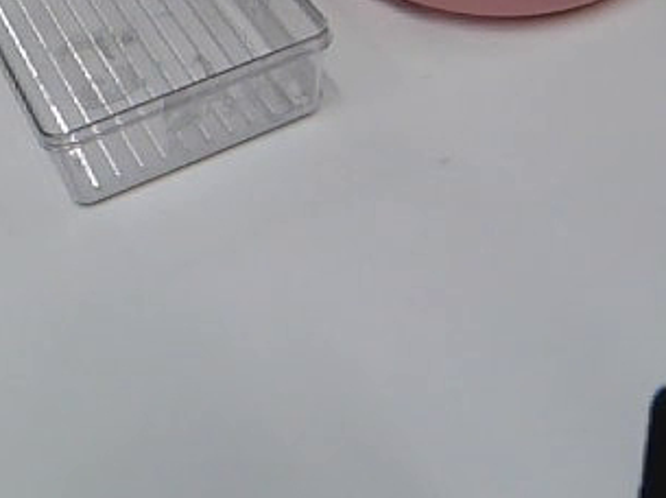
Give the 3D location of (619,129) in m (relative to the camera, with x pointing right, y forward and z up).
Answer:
(0.129, 0.489, 0.054)

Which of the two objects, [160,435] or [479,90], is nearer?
[160,435]

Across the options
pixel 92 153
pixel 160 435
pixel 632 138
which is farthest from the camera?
pixel 632 138

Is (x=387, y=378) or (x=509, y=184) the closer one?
(x=387, y=378)

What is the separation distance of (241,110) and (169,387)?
0.429 ft

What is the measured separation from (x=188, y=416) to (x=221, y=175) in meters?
0.119

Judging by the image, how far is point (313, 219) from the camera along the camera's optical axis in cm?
46.0

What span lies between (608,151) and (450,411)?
0.496 feet

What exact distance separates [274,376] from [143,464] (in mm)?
58

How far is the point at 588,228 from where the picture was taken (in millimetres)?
454

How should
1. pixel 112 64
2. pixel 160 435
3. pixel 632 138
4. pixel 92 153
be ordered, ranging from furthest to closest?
1. pixel 112 64
2. pixel 632 138
3. pixel 92 153
4. pixel 160 435

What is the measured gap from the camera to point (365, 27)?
0.534 m

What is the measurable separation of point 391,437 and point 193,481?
0.073 metres

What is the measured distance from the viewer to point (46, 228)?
0.458 m

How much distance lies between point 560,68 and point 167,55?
0.191 m

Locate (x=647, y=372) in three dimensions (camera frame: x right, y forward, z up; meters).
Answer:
(0.118, 0.412, -0.046)

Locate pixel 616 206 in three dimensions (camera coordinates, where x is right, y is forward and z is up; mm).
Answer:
(120, 461, 18)

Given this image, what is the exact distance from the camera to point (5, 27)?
0.539 m

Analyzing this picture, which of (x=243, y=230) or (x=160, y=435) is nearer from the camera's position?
(x=160, y=435)

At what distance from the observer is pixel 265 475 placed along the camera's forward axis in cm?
38.8

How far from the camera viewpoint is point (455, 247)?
0.449m

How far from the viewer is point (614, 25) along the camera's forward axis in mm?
532

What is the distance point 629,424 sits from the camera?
399 mm
